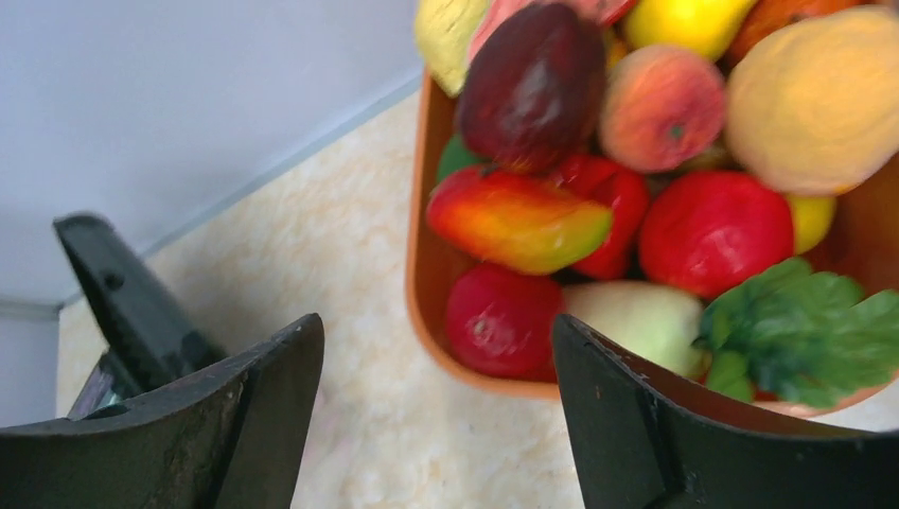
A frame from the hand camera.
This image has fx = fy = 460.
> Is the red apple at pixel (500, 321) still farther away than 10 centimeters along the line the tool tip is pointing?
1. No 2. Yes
1. No
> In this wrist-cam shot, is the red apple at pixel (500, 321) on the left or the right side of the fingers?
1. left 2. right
2. right
